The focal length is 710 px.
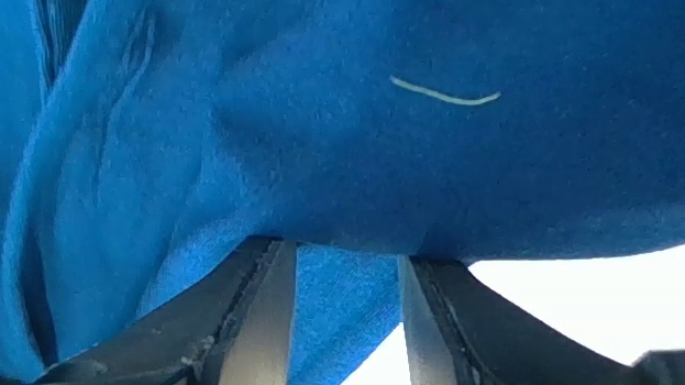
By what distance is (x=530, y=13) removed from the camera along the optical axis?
0.105 m

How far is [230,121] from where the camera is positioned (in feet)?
0.432

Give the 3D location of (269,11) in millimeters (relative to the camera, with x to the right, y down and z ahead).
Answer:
(-12, -31, 121)

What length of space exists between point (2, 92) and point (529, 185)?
0.119 metres

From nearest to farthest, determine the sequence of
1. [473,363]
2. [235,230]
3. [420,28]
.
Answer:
[473,363], [420,28], [235,230]

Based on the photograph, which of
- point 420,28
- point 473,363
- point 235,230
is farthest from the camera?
point 235,230

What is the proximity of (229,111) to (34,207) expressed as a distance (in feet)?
0.213

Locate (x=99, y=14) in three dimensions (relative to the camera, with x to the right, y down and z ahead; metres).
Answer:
(-0.045, -0.033, 0.130)

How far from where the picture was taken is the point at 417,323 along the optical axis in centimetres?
10.8

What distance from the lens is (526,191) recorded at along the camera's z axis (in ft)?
0.394

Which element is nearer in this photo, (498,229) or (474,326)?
(474,326)

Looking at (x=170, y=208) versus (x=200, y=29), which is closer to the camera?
(x=200, y=29)

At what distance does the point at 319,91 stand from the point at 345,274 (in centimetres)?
4.2

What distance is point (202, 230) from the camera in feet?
0.479

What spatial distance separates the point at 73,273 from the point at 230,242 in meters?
0.055

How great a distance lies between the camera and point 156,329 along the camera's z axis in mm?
89

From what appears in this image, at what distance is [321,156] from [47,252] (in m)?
0.087

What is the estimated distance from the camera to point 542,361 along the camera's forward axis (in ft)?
0.247

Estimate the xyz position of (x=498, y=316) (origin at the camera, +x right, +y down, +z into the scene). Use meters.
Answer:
(0.020, 0.016, 0.091)

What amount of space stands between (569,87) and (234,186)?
64mm

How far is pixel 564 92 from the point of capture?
11.0 cm

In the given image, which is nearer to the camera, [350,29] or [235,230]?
[350,29]

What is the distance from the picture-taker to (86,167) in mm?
155
